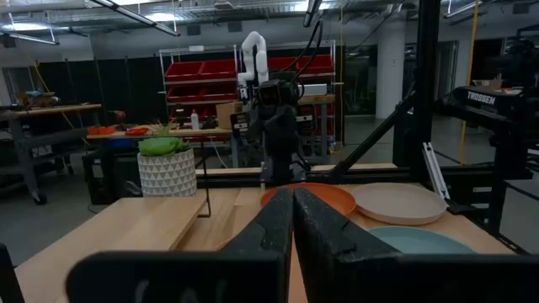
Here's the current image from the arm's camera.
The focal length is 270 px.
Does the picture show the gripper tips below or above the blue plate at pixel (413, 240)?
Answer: Above
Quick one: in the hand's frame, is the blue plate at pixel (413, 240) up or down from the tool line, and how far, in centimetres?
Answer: 23.8 centimetres down
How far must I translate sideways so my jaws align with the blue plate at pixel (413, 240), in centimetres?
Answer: 22.9 centimetres to the right
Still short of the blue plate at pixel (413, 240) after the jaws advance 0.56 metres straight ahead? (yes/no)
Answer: No
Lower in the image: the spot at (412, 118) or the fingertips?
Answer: The fingertips
